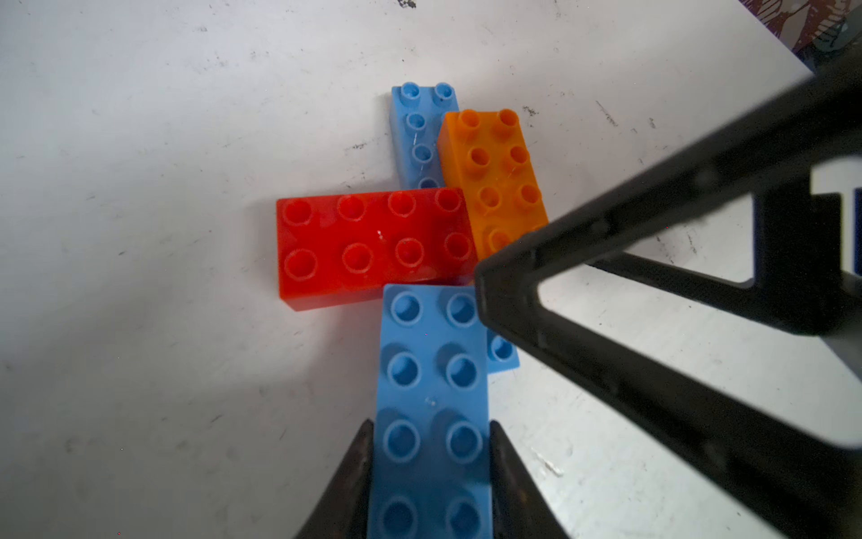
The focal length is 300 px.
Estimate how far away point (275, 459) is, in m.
0.109
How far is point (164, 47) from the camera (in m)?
0.150
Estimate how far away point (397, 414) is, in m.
0.082
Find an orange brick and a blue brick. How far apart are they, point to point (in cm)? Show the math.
Orange brick: pixel (483, 152), depth ≈ 11.5 cm
Blue brick: pixel (432, 457), depth ≈ 8.0 cm
Difference across the image ≈ 9.0 cm
Depth difference = 11.5 - 8.0 = 3.5 cm
Straight-line distance = √(difference across the image² + depth difference²) = √(9.0² + 3.5²) = 9.7 cm
